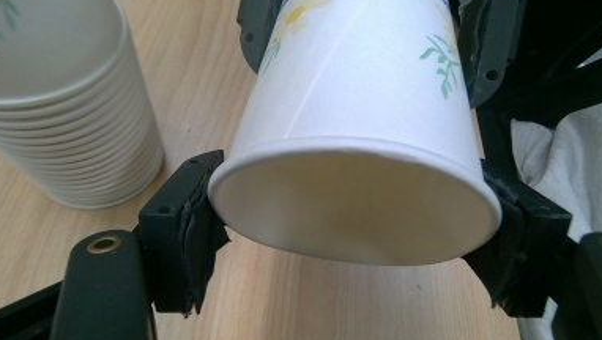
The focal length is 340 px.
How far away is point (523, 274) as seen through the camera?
7.0cm

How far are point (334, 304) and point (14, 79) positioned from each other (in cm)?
17.5

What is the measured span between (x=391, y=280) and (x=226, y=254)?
100 mm

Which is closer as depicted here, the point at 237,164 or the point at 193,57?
the point at 237,164

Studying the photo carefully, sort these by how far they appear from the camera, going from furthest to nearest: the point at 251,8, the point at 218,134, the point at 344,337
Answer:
the point at 218,134 > the point at 344,337 > the point at 251,8

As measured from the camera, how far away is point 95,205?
19.3 cm

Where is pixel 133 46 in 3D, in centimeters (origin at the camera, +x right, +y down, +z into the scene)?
(-7.4, -5.4, 14.9)

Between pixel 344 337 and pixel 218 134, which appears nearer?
pixel 344 337

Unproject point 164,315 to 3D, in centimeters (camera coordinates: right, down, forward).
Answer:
(-7.0, 7.5, 17.5)

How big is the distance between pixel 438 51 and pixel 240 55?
22.3 centimetres

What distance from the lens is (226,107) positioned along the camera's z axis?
0.245 meters

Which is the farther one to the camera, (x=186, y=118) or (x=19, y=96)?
(x=186, y=118)

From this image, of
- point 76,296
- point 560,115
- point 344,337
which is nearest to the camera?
point 76,296

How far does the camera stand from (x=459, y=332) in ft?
0.650

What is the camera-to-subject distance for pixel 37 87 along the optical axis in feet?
0.377

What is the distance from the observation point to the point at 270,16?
0.323 feet

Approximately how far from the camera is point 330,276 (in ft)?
0.659

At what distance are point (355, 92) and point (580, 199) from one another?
26.3cm

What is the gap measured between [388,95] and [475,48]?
0.060 m

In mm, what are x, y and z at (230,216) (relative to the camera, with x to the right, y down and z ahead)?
(-17, 11, 82)

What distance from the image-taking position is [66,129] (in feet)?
0.442

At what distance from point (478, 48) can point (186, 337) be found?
0.589 feet

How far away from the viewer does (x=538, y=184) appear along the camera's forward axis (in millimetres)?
238
